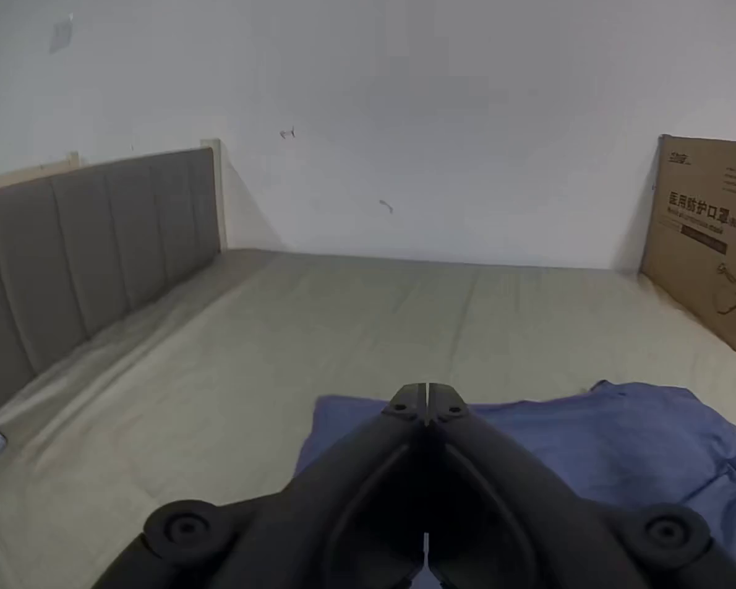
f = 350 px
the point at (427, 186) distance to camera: 40.9in
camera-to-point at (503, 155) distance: 37.5in
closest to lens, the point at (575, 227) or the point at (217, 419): The point at (217, 419)
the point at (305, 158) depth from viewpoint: 42.2in
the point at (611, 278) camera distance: 37.1in
